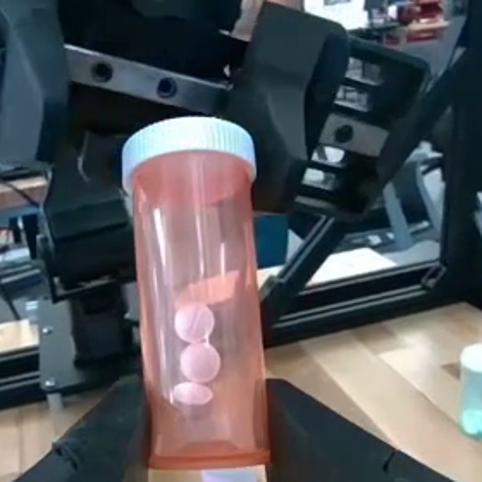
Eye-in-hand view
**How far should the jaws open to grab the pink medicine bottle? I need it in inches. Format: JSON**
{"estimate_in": 0.9}

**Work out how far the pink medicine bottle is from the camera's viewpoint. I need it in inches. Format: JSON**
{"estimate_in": 4.3}

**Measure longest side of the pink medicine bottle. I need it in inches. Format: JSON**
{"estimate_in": 2.6}

